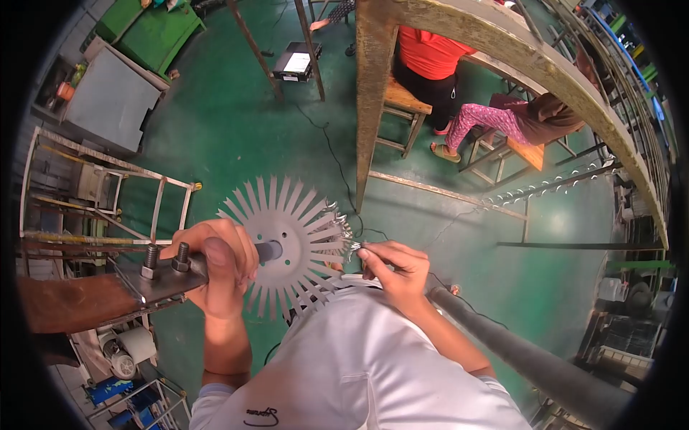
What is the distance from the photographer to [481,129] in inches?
60.40

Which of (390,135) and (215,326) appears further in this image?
(390,135)

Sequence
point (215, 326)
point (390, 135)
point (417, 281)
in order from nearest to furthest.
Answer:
point (215, 326), point (417, 281), point (390, 135)

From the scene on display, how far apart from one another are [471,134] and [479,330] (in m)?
1.549

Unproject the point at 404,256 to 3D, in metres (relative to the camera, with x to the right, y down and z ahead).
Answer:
(0.079, 0.061, 0.300)

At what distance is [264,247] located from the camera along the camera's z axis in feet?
0.990

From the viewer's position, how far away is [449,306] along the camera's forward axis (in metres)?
1.060

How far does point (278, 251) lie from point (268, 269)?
32mm

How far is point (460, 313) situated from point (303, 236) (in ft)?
3.318

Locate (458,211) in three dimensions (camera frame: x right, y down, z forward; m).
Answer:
(0.858, -0.007, 1.566)

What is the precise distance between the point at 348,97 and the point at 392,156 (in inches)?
21.94

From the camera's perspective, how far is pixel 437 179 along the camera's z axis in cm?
162.7

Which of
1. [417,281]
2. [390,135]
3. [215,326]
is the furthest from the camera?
[390,135]

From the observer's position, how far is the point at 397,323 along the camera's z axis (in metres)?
0.315

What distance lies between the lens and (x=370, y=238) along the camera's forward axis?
4.836 ft

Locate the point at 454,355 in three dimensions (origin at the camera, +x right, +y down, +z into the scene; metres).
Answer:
(0.194, 0.261, 0.306)

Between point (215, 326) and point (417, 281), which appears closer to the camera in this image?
point (215, 326)

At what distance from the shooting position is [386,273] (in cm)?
30.2

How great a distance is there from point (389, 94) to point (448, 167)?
33.60 inches

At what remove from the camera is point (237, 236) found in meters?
0.164

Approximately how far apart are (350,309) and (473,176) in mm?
1570

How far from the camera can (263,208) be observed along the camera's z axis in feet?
0.992

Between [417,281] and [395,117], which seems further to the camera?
[395,117]
